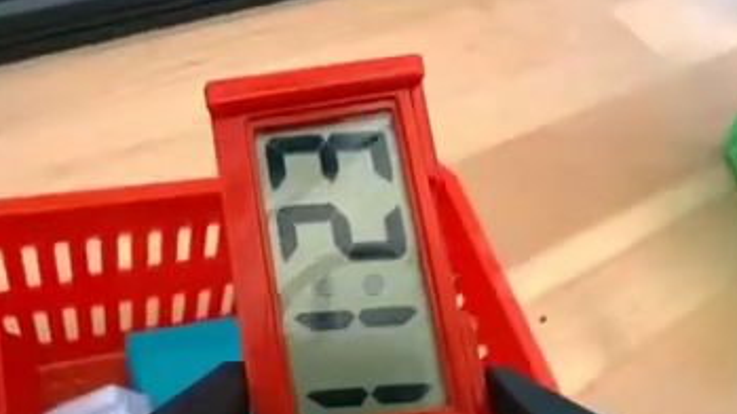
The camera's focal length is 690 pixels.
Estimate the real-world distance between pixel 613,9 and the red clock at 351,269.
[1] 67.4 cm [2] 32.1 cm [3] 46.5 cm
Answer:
2
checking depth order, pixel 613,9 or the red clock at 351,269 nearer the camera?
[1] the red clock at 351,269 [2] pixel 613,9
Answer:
1
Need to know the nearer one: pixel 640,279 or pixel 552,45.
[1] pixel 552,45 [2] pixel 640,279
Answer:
2
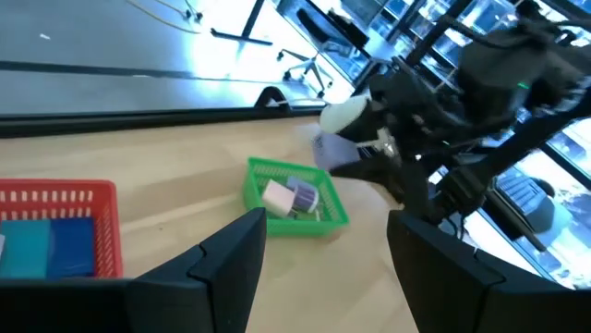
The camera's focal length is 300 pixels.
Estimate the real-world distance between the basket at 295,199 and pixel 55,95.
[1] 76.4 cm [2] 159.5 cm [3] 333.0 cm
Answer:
2
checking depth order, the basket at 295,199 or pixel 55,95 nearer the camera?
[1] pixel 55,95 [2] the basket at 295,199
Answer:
2
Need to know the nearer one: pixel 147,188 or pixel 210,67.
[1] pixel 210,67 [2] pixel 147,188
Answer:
2
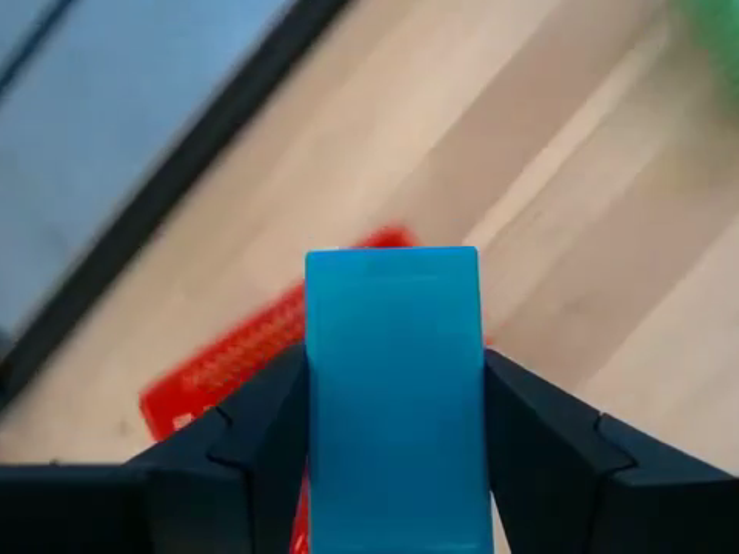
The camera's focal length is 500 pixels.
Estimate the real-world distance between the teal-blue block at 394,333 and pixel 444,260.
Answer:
1.8 cm.
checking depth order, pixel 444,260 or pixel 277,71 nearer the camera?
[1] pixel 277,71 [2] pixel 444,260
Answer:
2
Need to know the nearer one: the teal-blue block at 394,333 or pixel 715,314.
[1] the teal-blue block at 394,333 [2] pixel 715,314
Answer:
1
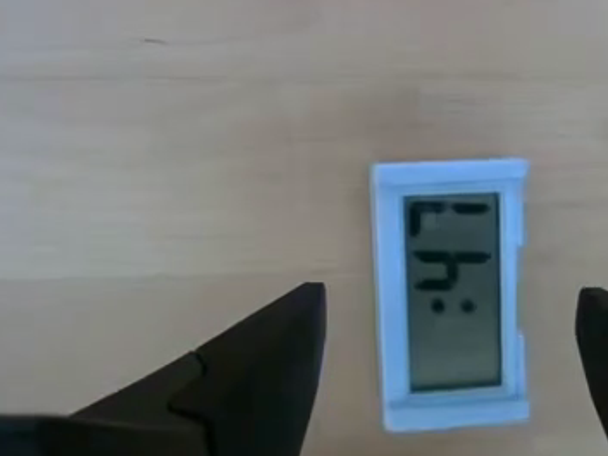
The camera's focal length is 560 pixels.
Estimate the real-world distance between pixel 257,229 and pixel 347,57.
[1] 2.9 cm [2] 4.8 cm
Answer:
2
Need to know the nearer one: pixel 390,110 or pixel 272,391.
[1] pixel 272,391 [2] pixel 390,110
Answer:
1
